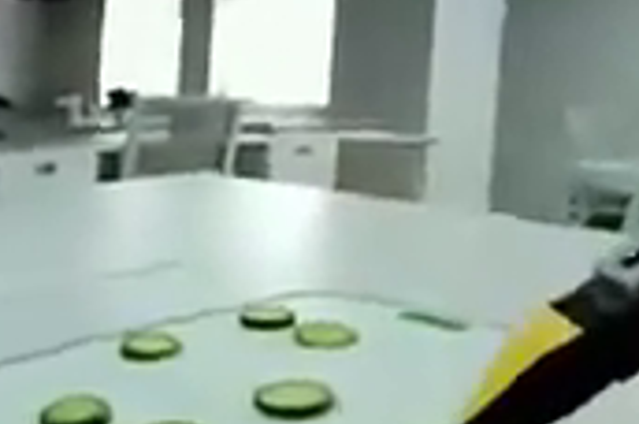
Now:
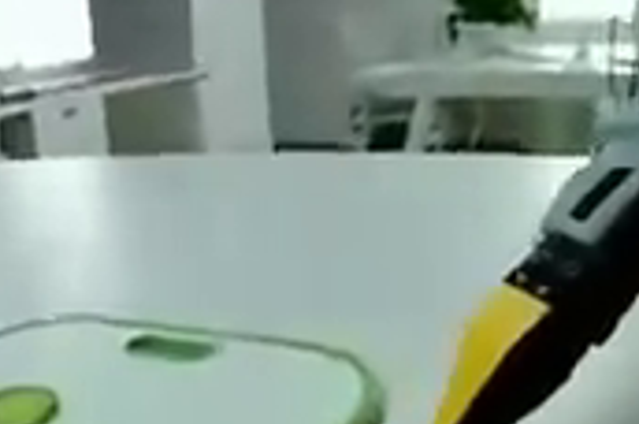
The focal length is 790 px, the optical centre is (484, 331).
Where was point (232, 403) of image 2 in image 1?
[473, 349]
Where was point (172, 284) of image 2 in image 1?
[427, 285]
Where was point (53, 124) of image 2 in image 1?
[287, 159]
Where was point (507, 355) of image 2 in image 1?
moved
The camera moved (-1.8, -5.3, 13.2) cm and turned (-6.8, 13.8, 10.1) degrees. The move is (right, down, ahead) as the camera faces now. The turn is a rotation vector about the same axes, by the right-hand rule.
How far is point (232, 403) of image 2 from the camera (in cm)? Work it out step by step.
Match in image 1: (473, 349)
Lens distortion: too large to triangulate
Estimated depth ≈ 25.6 cm
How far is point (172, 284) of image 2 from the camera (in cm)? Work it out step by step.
Match in image 1: (427, 285)
Lens distortion: too large to triangulate
Estimated depth ≈ 38.7 cm
